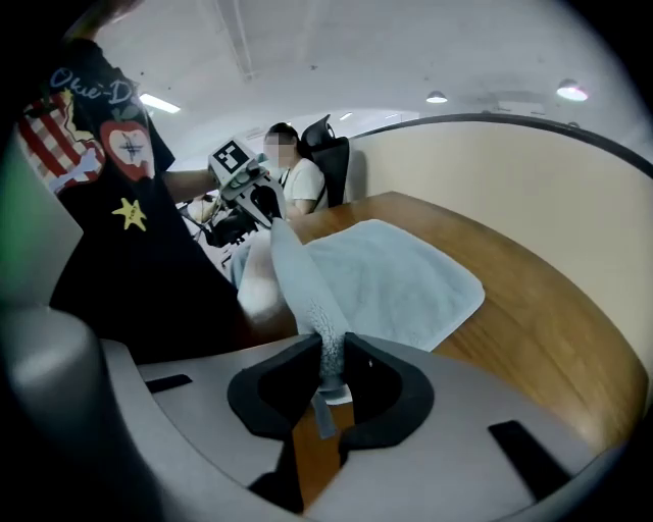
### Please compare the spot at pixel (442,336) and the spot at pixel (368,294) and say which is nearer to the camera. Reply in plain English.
Pretty sure it's the spot at pixel (442,336).

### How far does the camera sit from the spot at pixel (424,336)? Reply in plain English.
It's 6.0 inches away.

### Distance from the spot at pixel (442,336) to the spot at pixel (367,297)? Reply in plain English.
~4.3 inches

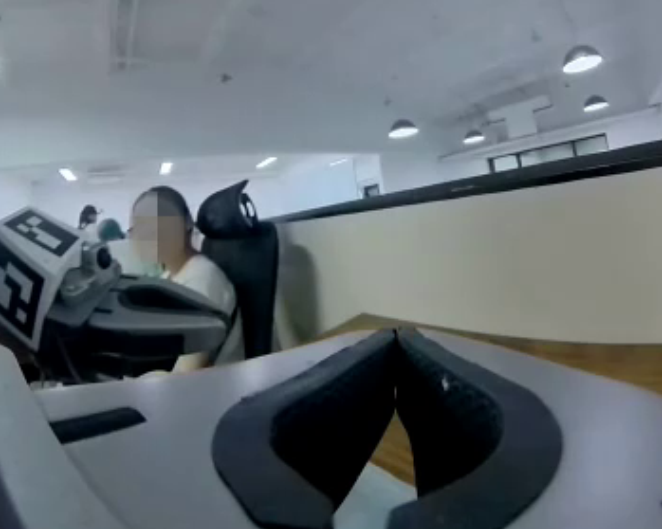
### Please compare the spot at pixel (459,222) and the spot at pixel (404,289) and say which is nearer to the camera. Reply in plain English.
Pretty sure it's the spot at pixel (459,222).

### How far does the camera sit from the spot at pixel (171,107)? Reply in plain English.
It's 129.2 inches away.

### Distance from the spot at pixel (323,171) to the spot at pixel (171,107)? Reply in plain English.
~123.2 inches

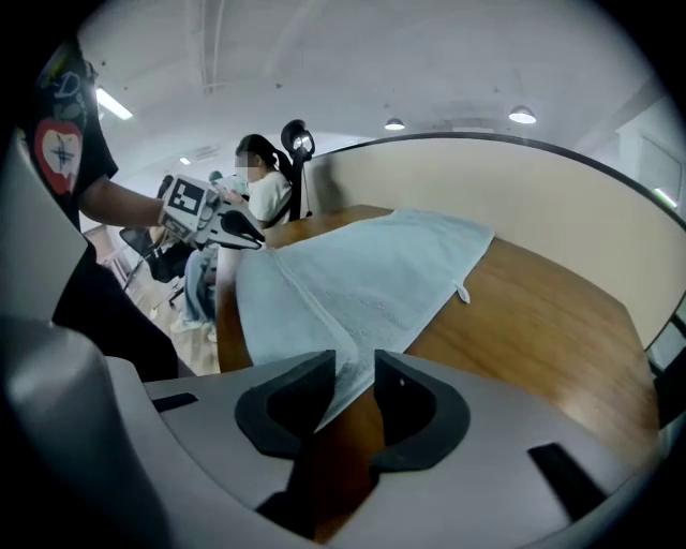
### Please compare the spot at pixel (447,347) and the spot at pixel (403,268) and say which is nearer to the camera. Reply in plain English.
Pretty sure it's the spot at pixel (447,347).

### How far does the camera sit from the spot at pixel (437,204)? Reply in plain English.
It's 18.0 inches away.

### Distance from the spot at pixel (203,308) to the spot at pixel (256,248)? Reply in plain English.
~34.1 inches

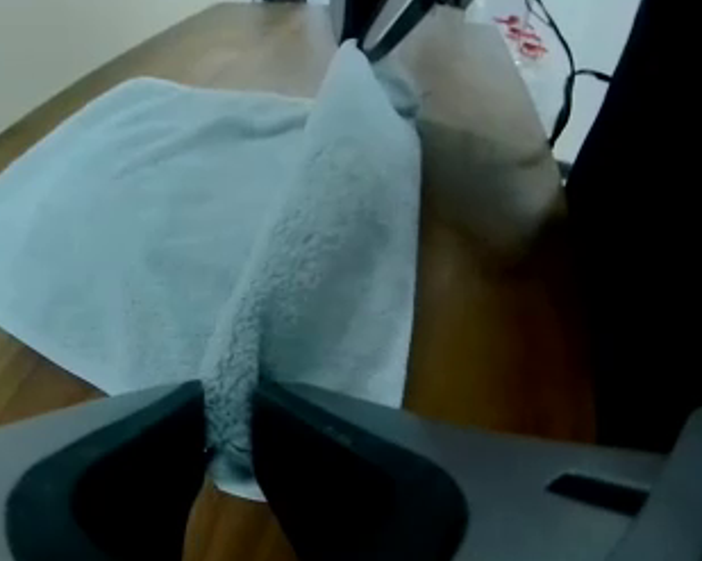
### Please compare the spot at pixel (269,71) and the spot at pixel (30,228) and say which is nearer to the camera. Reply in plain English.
Pretty sure it's the spot at pixel (30,228).

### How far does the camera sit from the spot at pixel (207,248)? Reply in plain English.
It's 7.8 inches away.

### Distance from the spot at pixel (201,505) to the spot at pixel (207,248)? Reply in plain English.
~5.5 inches

